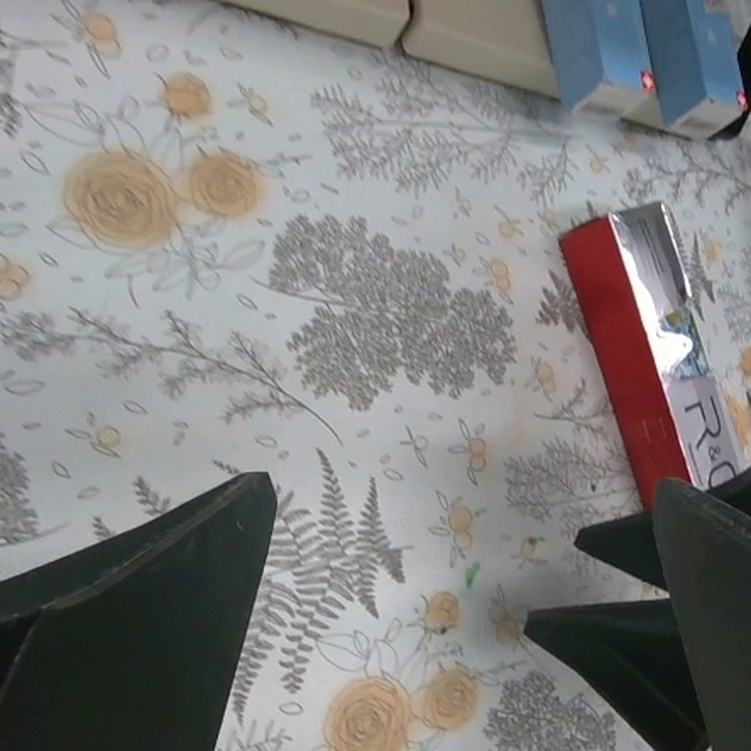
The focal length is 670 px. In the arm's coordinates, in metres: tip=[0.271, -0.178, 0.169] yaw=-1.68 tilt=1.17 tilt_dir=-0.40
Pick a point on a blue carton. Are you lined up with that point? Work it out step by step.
Blue carton: at (599, 49)
Where the gripper would land if lowered straight down: (259, 516)
Error right in the image ≈ 0.129 m
Error up in the image ≈ 0.228 m
Image right, in the arm's axes = (cos(yaw), sin(yaw)) = (cos(-1.68), sin(-1.68)) = (-0.109, -0.994)
Image up, in the arm's axes = (-sin(yaw), cos(yaw)) = (0.994, -0.109)
Move = error right × image right + error up × image up = 0.129 × (-0.109, -0.994) + 0.228 × (0.994, -0.109) = (0.213, -0.153) m
Goal = tip + move = (0.271, -0.178) + (0.213, -0.153) = (0.484, -0.331) m
Length of the move = √(0.213² + (-0.153)²) = 0.262 m
Lined up (within 0.02 m)? 0.262 ≥ 0.02, so no
